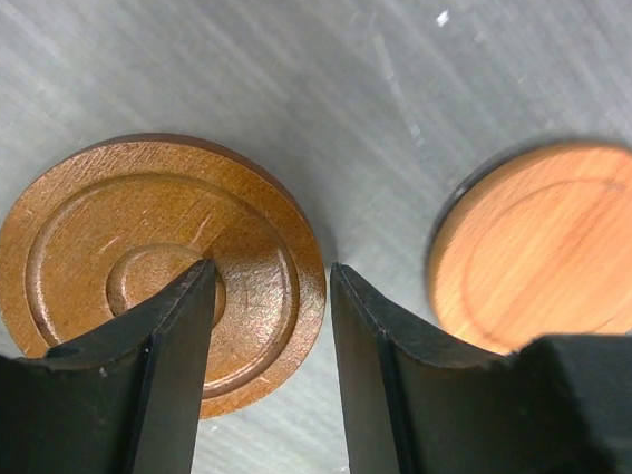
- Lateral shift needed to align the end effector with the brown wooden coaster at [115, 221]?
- 4.9 centimeters left
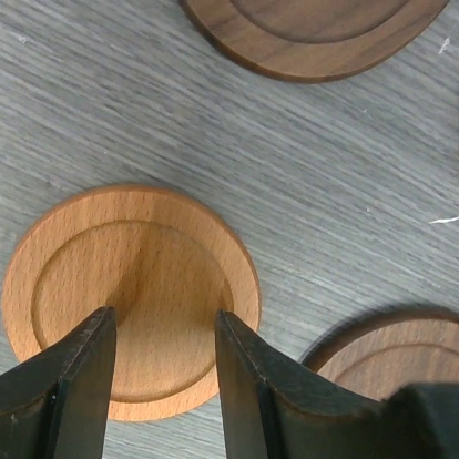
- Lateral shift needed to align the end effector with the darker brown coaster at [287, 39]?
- 3.5 centimeters right
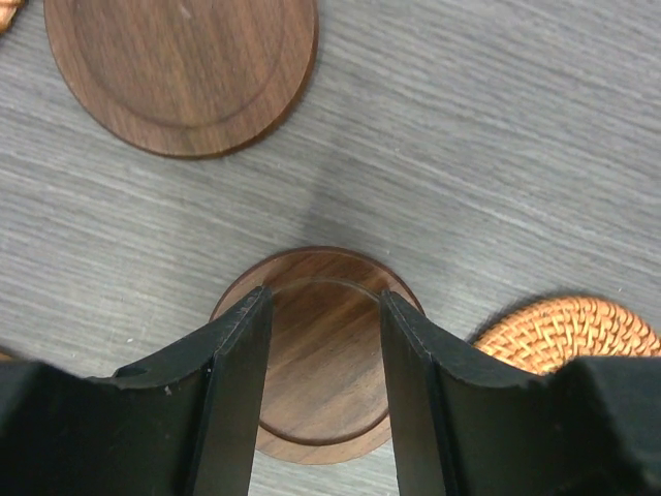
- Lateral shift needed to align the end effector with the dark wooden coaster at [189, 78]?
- 4.6 centimeters left
